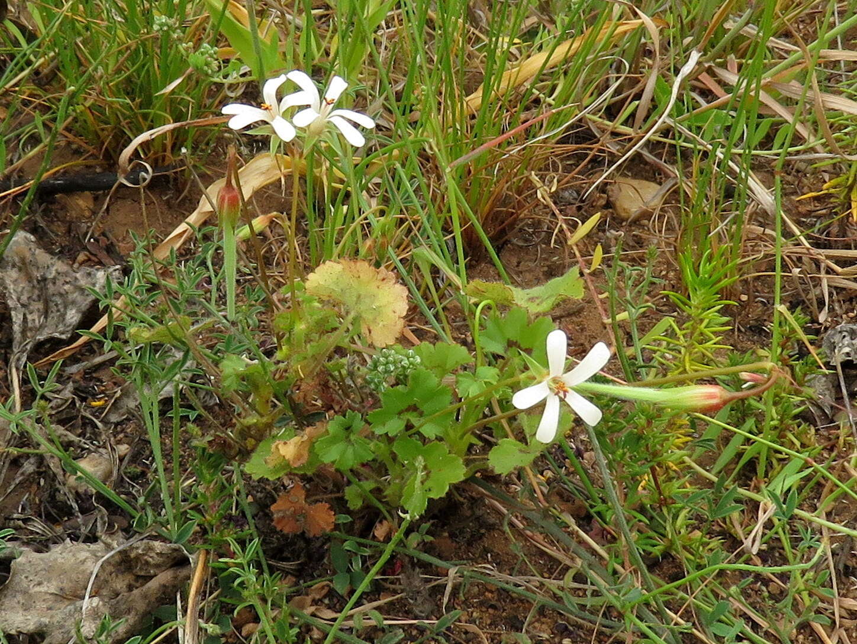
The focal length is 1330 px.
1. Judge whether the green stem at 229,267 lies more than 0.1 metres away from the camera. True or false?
true
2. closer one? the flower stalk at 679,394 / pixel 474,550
the flower stalk at 679,394
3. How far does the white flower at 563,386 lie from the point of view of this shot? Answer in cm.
29.0 centimetres
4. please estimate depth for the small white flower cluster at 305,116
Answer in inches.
12.3 inches
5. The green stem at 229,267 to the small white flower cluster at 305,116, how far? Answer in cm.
4.0 centimetres
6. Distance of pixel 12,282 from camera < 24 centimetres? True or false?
false
